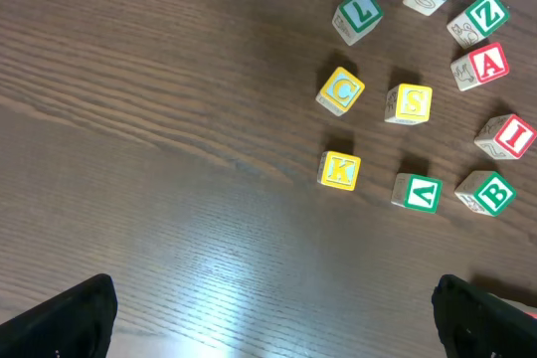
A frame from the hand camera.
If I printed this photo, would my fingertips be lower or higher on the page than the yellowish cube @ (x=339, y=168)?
In the photo, the fingertips appear lower than the yellowish cube @ (x=339, y=168).
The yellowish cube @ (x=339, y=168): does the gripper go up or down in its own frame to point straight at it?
It's down.
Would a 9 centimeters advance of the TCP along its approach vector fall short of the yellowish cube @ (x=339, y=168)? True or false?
True
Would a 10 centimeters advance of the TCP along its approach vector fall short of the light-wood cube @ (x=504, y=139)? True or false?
True
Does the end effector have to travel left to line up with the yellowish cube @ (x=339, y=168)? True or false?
False
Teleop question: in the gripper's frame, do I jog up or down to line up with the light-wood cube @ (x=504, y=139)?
Move the gripper down.
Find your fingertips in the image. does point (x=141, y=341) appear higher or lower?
In the image, point (x=141, y=341) appears lower than the fingertips.
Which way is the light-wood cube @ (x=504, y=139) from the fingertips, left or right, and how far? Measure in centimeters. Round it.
It's 21 centimeters right.
